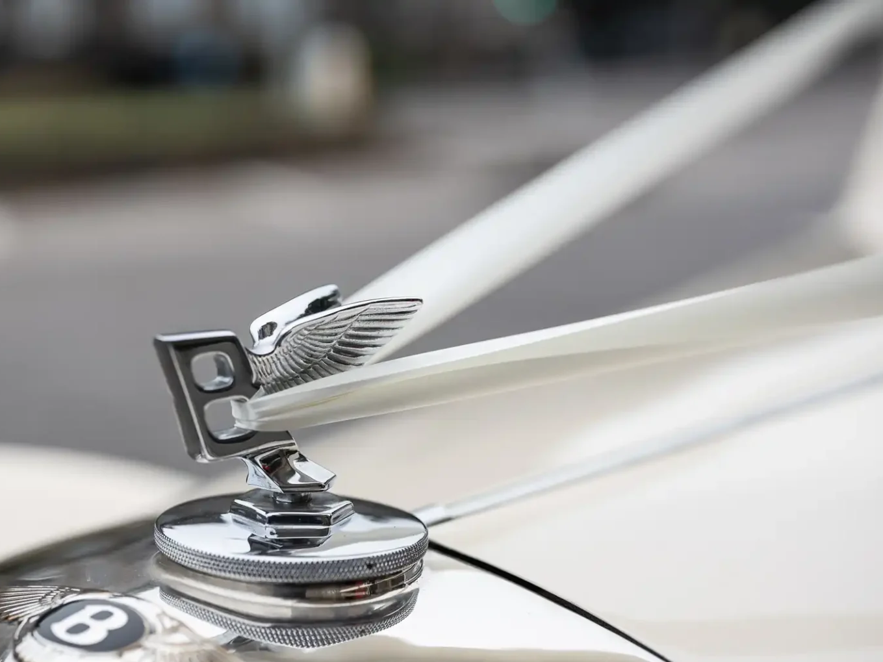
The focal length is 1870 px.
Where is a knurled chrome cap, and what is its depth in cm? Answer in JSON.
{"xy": [284, 553], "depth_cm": 54.5}
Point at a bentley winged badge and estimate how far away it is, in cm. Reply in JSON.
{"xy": [130, 646], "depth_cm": 54.0}
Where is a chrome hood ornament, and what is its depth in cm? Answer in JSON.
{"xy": [289, 492], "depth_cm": 56.5}
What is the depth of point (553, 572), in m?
0.594
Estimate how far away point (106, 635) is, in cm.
54.6
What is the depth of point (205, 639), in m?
0.540
